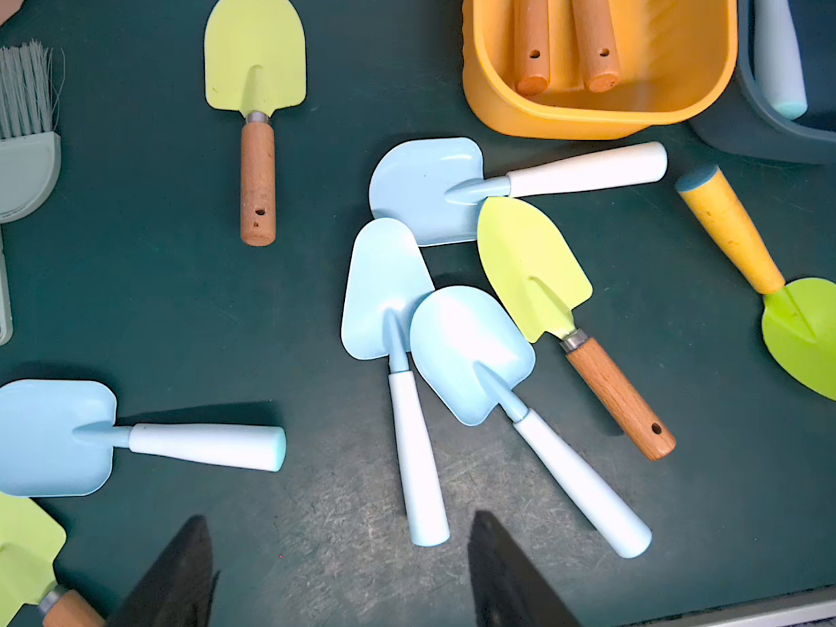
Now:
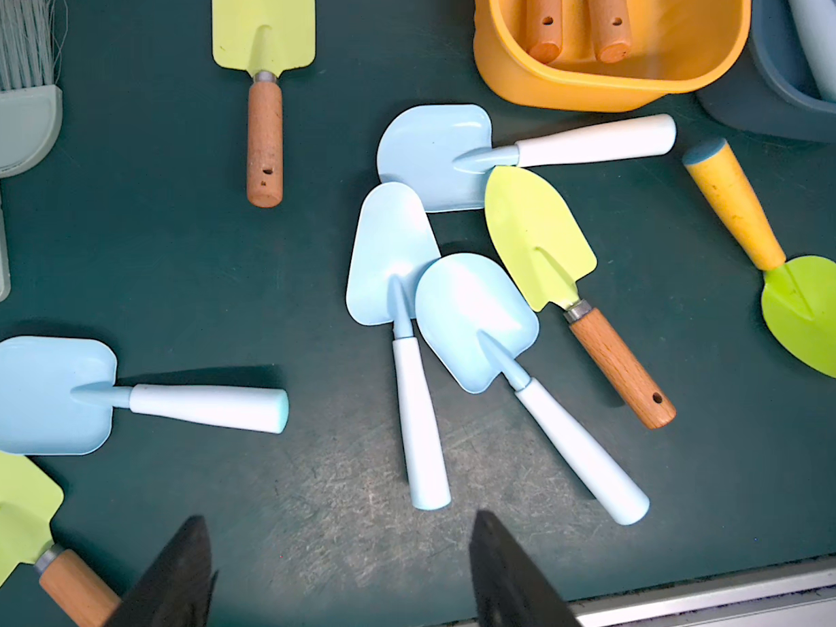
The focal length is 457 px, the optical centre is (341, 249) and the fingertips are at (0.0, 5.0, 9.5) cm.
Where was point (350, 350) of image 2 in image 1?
[347, 384]
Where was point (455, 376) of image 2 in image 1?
[452, 408]
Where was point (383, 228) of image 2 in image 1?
[377, 263]
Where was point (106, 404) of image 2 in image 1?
[107, 444]
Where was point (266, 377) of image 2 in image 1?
[264, 413]
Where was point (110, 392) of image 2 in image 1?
[110, 431]
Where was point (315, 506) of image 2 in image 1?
[315, 542]
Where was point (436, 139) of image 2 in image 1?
[428, 172]
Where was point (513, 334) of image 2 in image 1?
[510, 365]
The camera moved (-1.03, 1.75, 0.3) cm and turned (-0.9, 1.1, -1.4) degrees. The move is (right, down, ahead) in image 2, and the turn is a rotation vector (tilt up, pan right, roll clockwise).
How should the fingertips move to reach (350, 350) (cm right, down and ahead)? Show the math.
In image 1: (347, 384)
Lens distortion: small, but non-square pixels can throw off triangulation
Depth ≈ 31.8 cm
Right of the camera ≈ 0.7 cm
Down from the camera ≈ 6.5 cm
Offset = (right, down, depth) − fingertips = (0.7, 6.5, 31.8) − (0.0, 5.0, 9.5) = (0.7, 1.5, 22.3) cm
Is that point where the fingertips would close? no
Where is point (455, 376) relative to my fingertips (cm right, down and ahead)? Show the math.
In image 1: (452, 408)
Lens distortion: small, but non-square pixels can throw off triangulation
Depth ≈ 30.8 cm
Right of the camera ≈ 7.7 cm
Down from the camera ≈ 8.0 cm
Offset = (right, down, depth) − fingertips = (7.7, 8.0, 30.8) − (0.0, 5.0, 9.5) = (7.7, 3.0, 21.3) cm
Is that point where the fingertips would close? no
